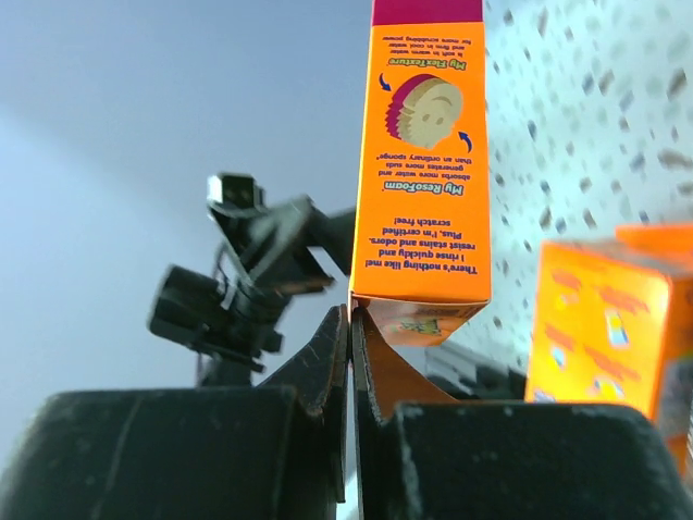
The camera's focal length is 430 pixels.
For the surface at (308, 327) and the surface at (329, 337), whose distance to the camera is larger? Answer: the surface at (308, 327)
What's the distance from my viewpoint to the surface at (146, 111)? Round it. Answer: 68 centimeters
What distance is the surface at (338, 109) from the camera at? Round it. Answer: 75 centimeters
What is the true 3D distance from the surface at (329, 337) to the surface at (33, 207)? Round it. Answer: 75 centimeters
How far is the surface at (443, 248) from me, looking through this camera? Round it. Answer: 12 centimeters
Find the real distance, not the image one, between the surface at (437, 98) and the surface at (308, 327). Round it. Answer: 67 centimeters
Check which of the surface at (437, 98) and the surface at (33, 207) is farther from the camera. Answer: the surface at (33, 207)
